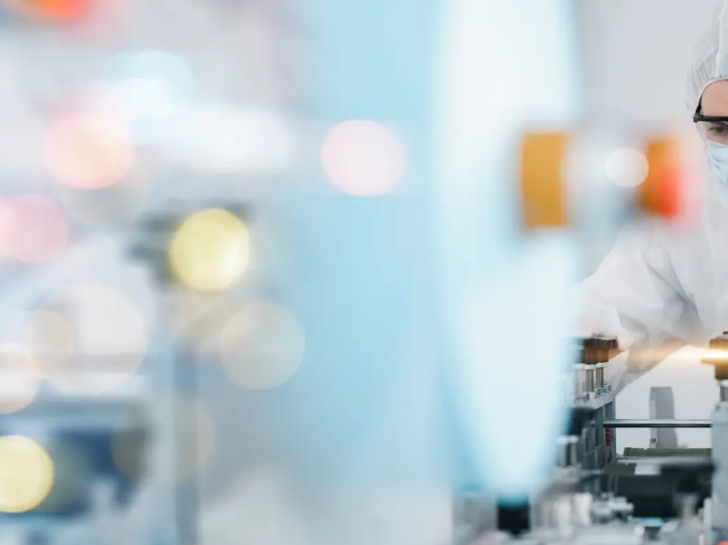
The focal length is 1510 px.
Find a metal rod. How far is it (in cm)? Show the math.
Pixel: (656, 423)
Opposite edges: (604, 423), (707, 423)
Apparent span = 707 − 604 = 103 px
Real span ≈ 14.6 cm
Depth = focal length × real span / apparent span = 1510 × 14.6 / 103 = 214.0 cm
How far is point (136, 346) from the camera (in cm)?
206.9
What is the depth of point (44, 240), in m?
2.168
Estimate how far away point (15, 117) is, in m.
2.277
